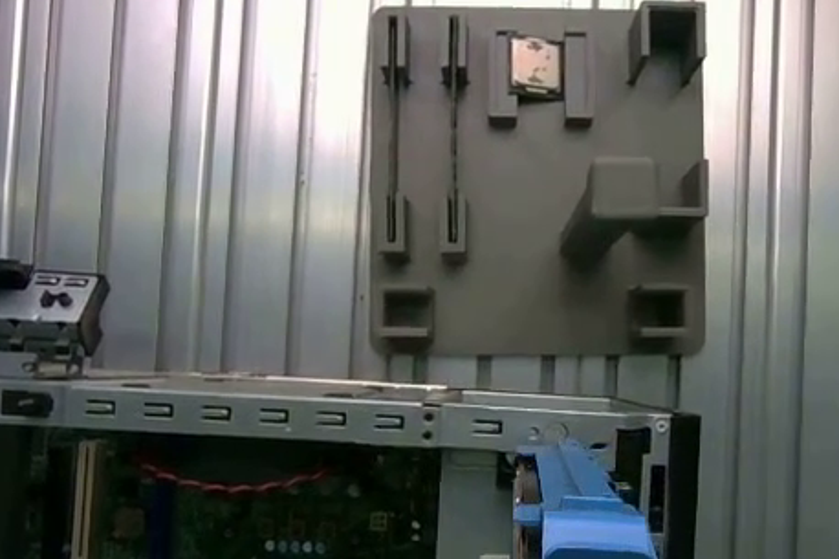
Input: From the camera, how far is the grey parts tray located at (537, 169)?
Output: It's roughly 44.7 centimetres from the lens.
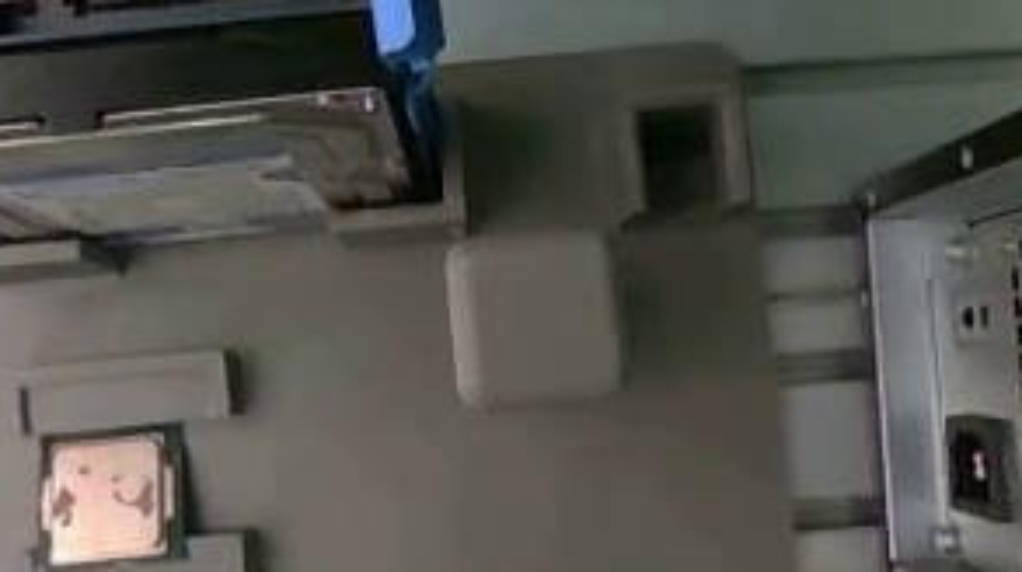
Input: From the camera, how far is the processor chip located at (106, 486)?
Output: It's roughly 35.5 centimetres from the lens.
